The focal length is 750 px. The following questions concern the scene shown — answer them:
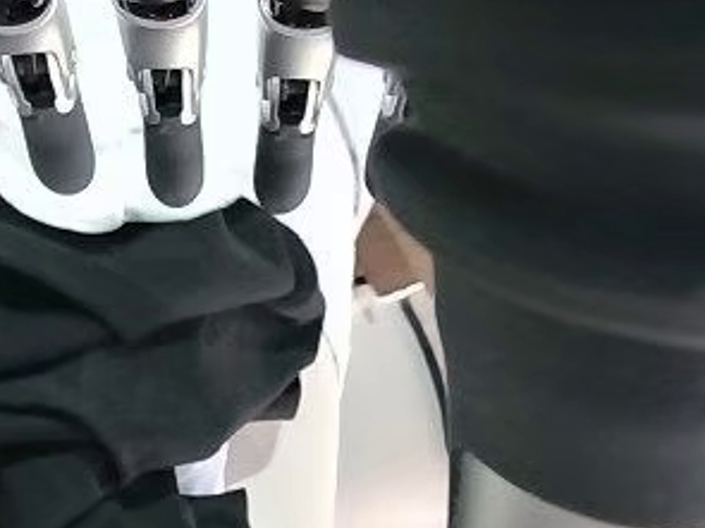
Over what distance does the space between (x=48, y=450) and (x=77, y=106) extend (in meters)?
0.160

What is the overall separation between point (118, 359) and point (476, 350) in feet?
0.762

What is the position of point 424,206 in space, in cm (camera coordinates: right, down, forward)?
(0.6, -0.5, 7.3)

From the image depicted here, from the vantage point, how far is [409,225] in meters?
0.074

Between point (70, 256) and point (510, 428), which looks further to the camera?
point (70, 256)

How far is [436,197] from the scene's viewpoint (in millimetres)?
72

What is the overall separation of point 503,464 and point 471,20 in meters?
0.043

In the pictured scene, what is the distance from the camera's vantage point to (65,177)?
0.504 feet

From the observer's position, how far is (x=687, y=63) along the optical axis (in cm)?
5.7

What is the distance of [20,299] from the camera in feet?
0.815

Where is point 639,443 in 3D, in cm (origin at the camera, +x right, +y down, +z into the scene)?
(2.5, 1.6, 6.9)

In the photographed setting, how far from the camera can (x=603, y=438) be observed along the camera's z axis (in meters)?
0.070

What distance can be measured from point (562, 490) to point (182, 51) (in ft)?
0.324

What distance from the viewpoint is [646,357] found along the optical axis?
66 mm

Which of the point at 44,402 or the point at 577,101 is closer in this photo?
the point at 577,101

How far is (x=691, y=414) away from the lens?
68 mm

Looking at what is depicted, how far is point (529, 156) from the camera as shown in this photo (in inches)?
2.59

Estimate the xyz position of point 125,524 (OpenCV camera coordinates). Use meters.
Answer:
(-0.088, 0.102, 0.271)

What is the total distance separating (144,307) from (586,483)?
237mm

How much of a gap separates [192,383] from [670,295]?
0.882 feet
